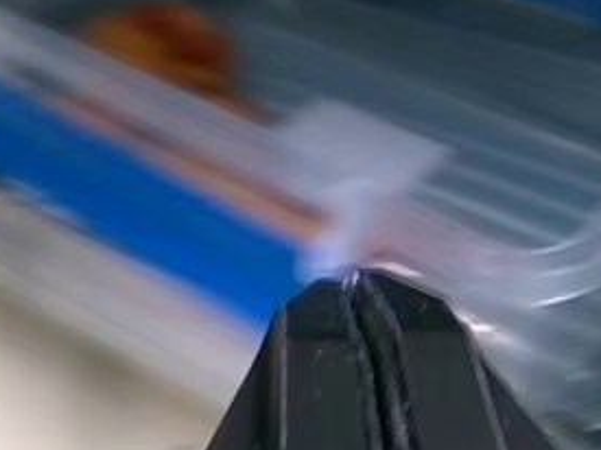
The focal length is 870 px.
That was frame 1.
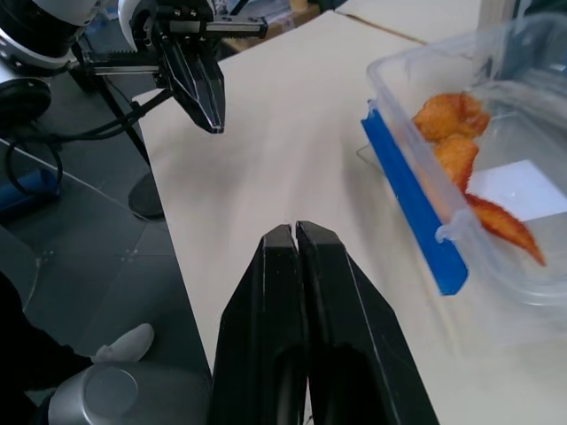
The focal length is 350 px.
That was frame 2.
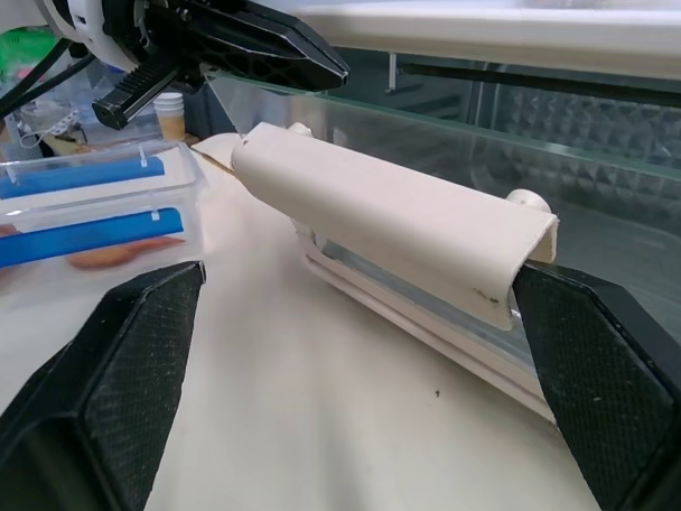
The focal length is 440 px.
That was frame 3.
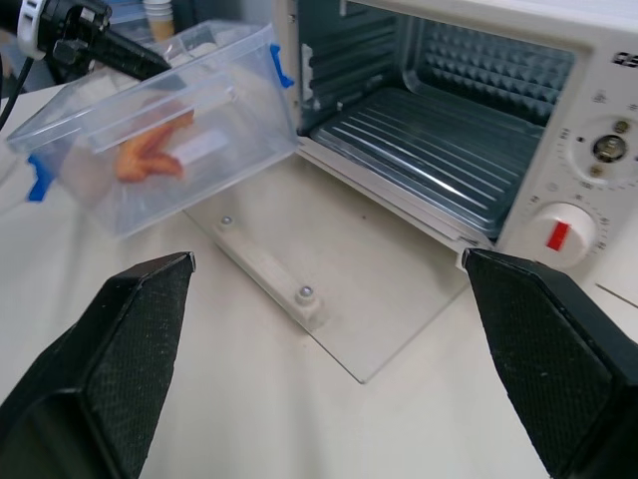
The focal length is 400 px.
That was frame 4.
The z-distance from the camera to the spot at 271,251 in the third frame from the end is 7.5 cm.
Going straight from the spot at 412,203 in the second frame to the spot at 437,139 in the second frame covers 8.8 cm.
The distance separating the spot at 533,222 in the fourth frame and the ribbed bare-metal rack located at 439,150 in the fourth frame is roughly 15.1 cm.
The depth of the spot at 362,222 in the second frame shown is 26.9 cm.
